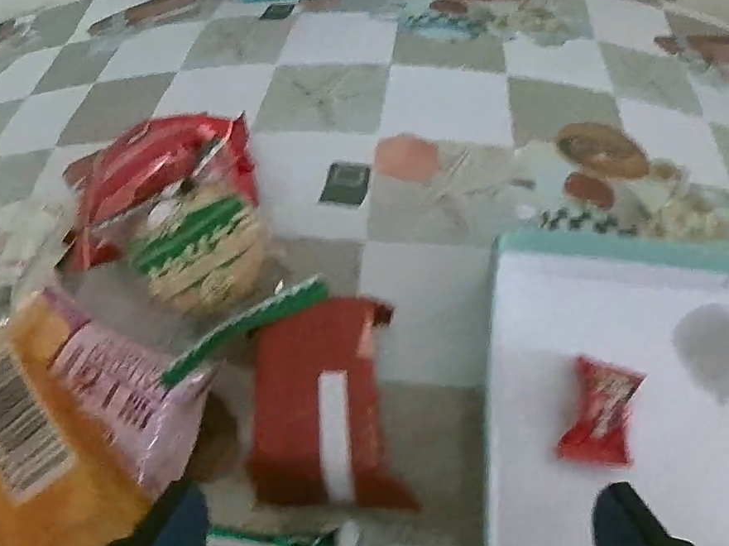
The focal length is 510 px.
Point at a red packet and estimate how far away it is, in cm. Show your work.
Pixel: (324, 407)
Edges: (332, 504), (338, 298)
Size in the image = √((338 - 332)² + (504 - 298)²) = 206 px
Actual size ≈ 7.0 cm
Depth = focal length × actual size / size in the image = 510 × 7.0 / 206 = 17.3 cm
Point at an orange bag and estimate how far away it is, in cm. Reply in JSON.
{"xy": [26, 442], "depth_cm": 11.3}
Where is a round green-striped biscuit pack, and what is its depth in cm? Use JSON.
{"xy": [199, 251], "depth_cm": 16.2}
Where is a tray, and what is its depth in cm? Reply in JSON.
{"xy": [714, 266], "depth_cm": 18.7}
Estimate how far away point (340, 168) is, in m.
0.23
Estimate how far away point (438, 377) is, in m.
0.19
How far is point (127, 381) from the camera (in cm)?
15.6
